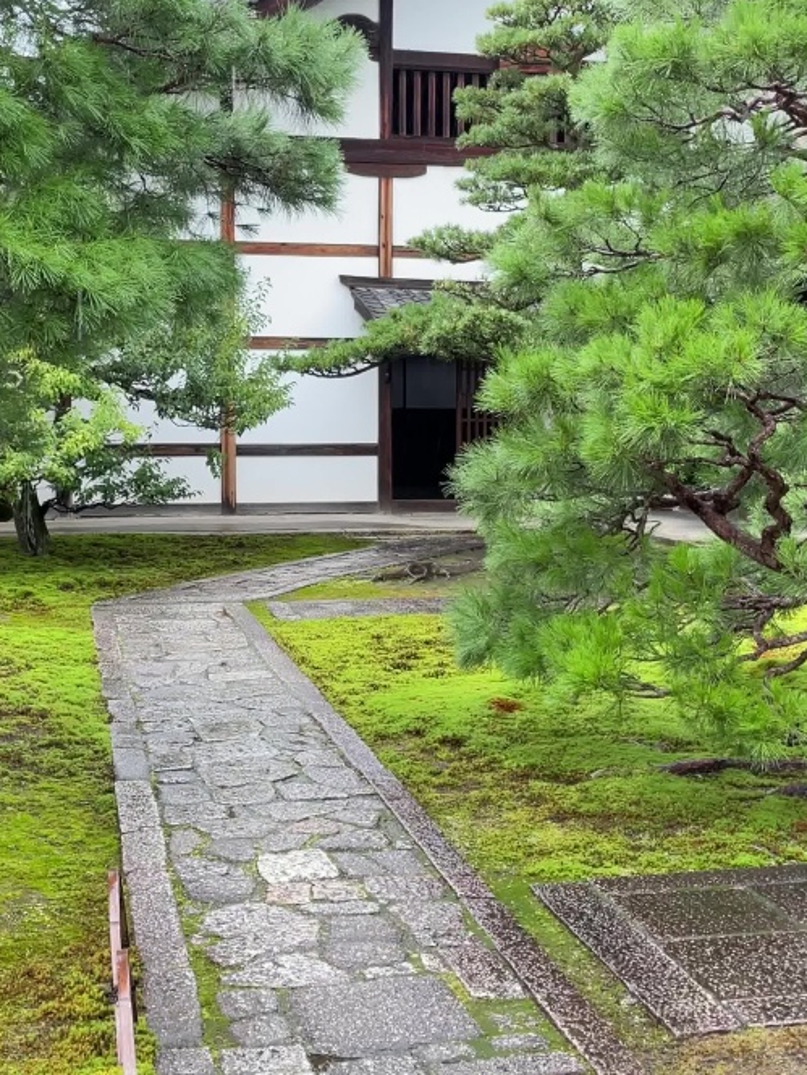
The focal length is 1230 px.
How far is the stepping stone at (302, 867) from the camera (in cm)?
410.9
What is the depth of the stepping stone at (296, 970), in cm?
333.6
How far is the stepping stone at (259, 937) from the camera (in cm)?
360.4
